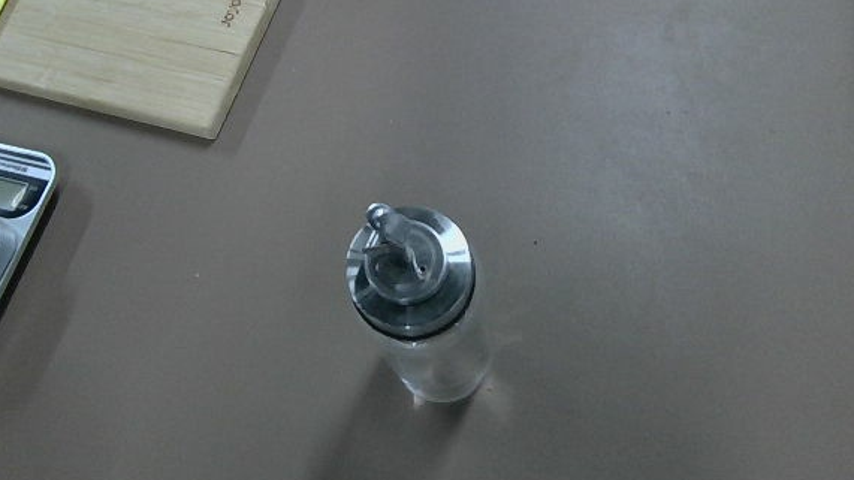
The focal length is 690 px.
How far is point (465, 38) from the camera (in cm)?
50.8
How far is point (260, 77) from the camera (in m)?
0.516
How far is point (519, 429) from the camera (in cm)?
39.4
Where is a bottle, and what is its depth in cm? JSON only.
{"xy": [410, 265], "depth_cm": 26.6}
